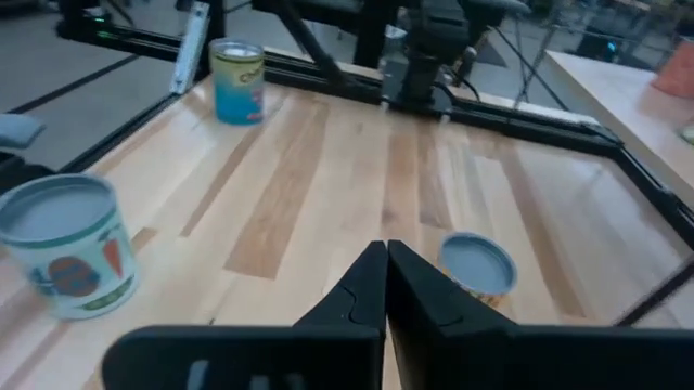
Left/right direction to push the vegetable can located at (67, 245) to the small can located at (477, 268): right.
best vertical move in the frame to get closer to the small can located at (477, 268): down
